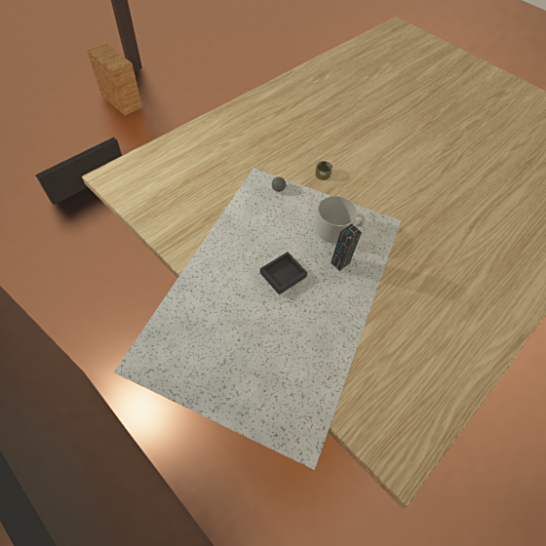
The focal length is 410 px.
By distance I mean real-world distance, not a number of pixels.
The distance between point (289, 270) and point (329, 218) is 20 cm.
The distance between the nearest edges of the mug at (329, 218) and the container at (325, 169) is 13 cm.
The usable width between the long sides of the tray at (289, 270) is 6 cm.
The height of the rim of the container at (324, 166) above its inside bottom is 3 cm.
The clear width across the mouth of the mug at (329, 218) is 9 cm.
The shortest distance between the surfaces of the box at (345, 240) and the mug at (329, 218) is 3 cm.
